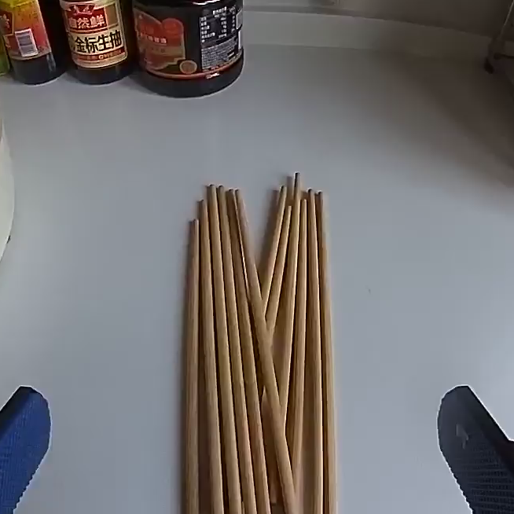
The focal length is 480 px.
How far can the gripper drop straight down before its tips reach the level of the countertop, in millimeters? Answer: The tool tip's height over the countertop is 150 mm.
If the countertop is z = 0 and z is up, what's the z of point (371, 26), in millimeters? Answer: Relative to the countertop, the height of point (371, 26) is 31 mm.
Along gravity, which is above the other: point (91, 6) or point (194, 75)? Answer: Of point (91, 6) and point (194, 75), point (91, 6) is higher.
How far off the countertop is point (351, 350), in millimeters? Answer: Point (351, 350) is 0 mm above the countertop.
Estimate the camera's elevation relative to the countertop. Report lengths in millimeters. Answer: The lens's height over the countertop is 279 mm.
